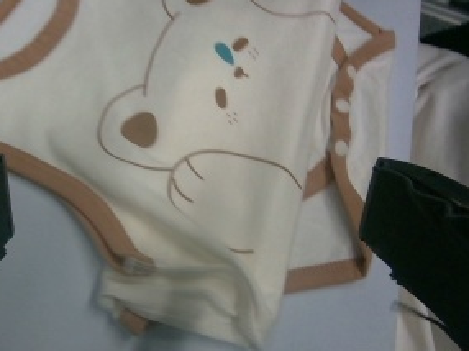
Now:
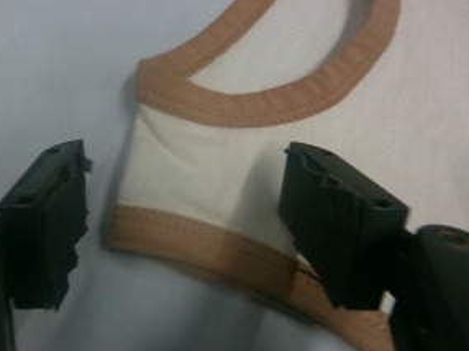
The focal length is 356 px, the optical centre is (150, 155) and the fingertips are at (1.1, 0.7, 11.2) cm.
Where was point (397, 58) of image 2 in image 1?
[74, 37]
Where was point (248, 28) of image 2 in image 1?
out of view
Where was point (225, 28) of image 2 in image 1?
out of view
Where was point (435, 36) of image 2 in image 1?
[97, 24]
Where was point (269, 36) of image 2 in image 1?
[3, 33]
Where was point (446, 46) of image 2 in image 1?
[102, 28]
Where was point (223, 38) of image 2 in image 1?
out of view
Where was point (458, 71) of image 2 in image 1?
[106, 40]
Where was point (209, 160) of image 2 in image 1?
out of view
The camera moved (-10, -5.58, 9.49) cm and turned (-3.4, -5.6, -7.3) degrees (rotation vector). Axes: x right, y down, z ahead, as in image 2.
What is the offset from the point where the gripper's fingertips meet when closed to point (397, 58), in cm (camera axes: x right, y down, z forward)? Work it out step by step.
In image 1: (74, 37)
Lens distortion: small
With the camera's turn undone = (74, 37) rotated by (3.4, 5.6, 7.3) degrees = (125, 8)
Parallax in x = 125 − 397 = -272 px
Pixels from centre = 125 − 150 = -25 px
Depth = (focal length × move right − pixels from centre × move ahead) ÷ parallax = (356 × (-10) − (-25) × 9.49) ÷ (-272) = (-3560 − (-237.25)) ÷ (-272) = -3322.75 ÷ (-272) = 12.2 cm
Right of the camera ≈ 8.6 cm
Down from the camera ≈ -3.4 cm
Offset = (right, down, depth) − fingertips = (8.6, -3.4, 12.2) − (1.1, 0.7, 11.2) = (7.5, -4.1, 1.0) cm
Is that point where the fingertips would close? no
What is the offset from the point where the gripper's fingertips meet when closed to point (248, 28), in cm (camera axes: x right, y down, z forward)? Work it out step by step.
In image 1: out of view, so can't triangulate
Depth ≈ 12.6 cm
Right of the camera = (x − centre x) × depth ÷ focal length = (248 − 150) × 12.6 ÷ 356 = 3.5 cm
Down from the camera = (y − centre y) × depth ÷ focal length = (28 − 155) × 12.6 ÷ 356 = -4.5 cm
Offset = (right, down, depth) − fingertips = (3.5, -4.5, 12.6) − (1.1, 0.7, 11.2) = (2.4, -5.2, 1.4) cm
Is that point where the fingertips would close? no
